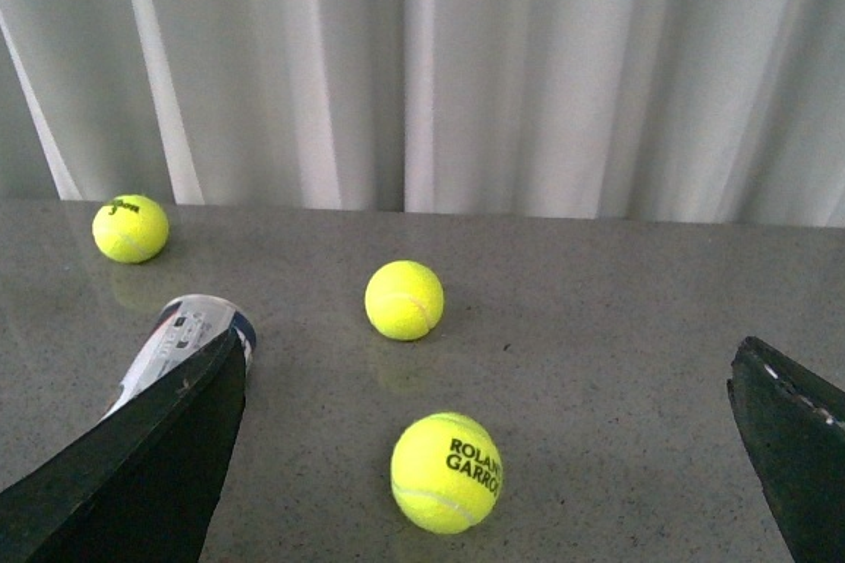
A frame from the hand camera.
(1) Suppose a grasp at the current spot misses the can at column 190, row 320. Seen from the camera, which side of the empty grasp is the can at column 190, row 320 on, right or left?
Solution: left
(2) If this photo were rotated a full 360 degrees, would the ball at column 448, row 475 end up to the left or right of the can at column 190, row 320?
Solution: right
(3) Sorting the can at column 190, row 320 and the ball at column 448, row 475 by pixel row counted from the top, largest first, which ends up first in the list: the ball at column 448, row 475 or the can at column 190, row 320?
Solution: the ball
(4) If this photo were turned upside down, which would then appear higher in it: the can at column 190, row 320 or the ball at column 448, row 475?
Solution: the ball
